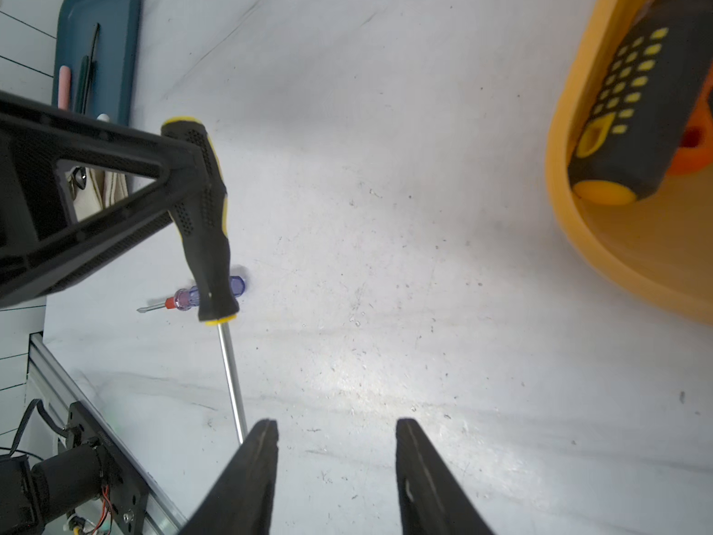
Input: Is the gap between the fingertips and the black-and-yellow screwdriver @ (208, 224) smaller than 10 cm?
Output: Yep
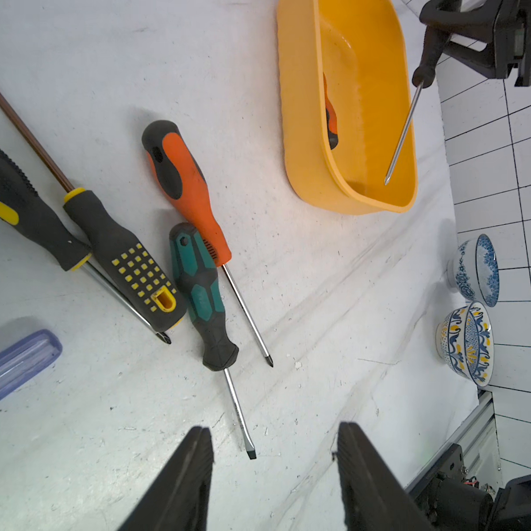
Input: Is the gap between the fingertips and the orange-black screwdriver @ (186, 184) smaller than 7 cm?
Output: Nope
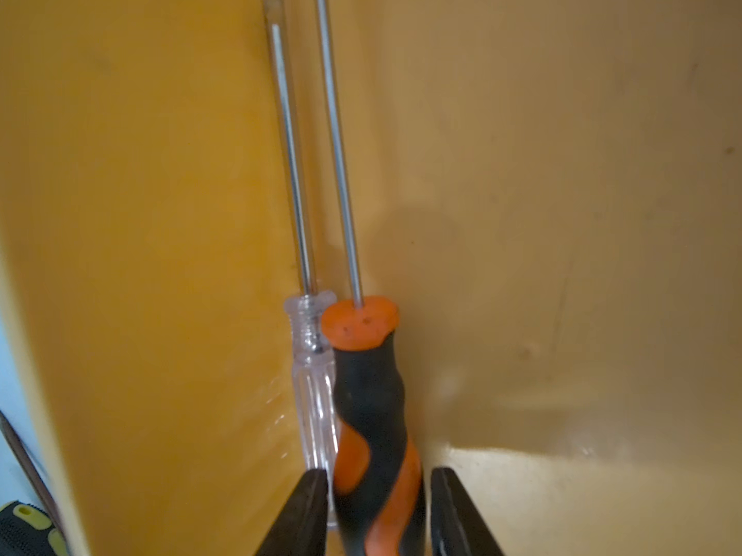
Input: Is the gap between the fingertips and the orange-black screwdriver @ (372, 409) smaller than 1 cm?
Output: Nope
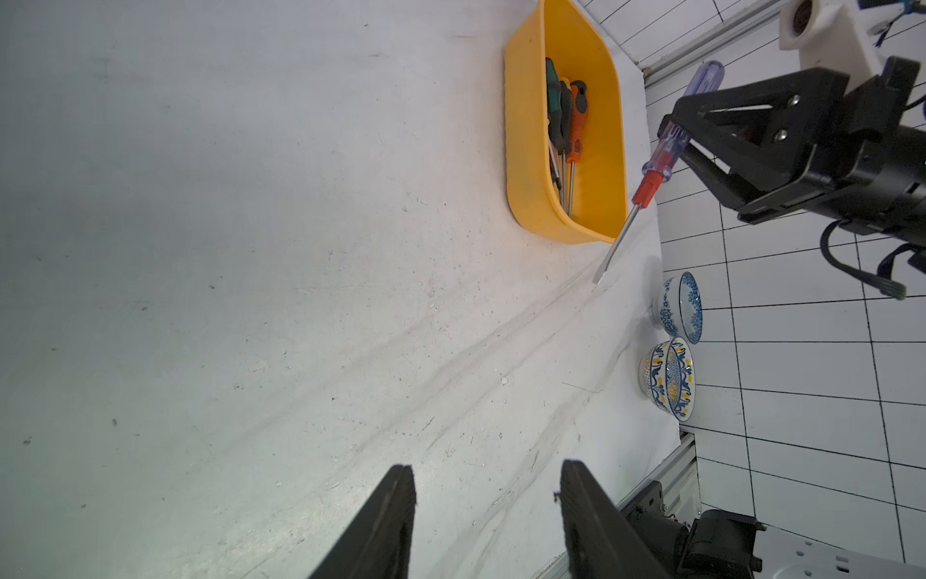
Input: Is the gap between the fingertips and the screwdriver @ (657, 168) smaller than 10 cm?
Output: Nope
